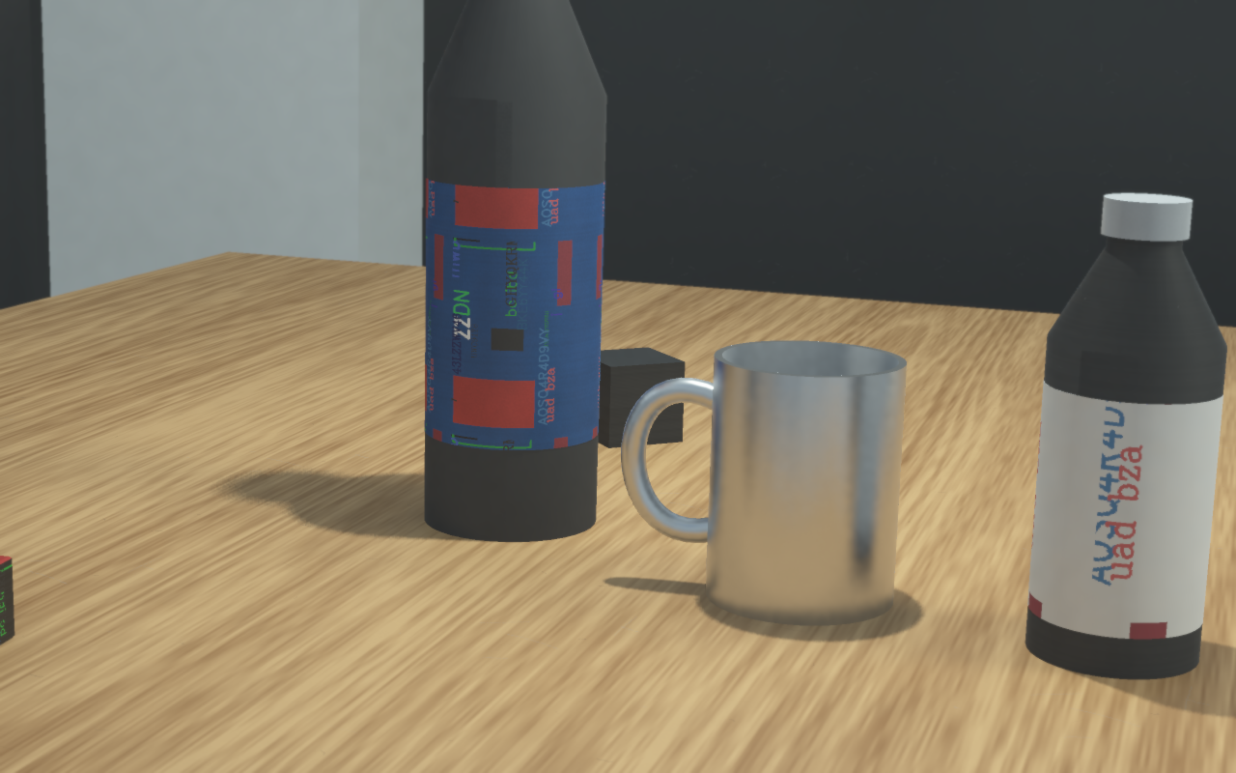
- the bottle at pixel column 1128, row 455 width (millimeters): 61
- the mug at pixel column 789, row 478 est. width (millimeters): 109
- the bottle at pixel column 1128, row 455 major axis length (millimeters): 169
